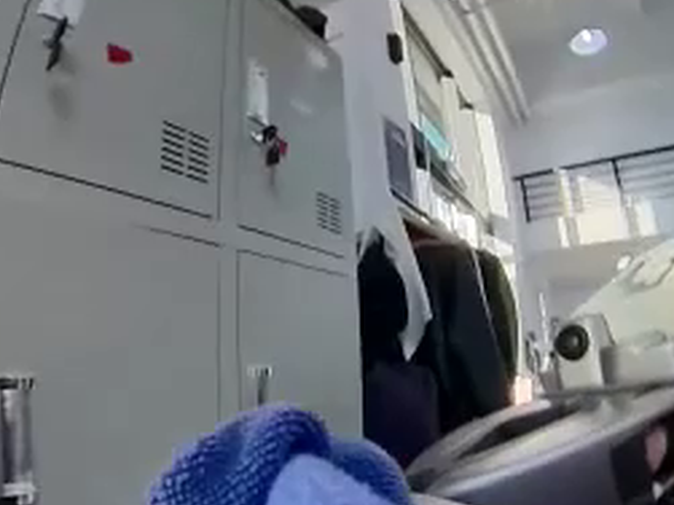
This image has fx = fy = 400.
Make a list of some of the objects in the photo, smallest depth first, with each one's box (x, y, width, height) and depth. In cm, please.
1. gray metal locker: [236, 252, 127, 183], 58.4 cm
2. dark hanging jacket: [357, 239, 83, 228], 107.7 cm
3. dark hanging jacket: [414, 242, 96, 193], 133.7 cm
4. dark hanging jacket: [475, 250, 46, 139], 169.5 cm

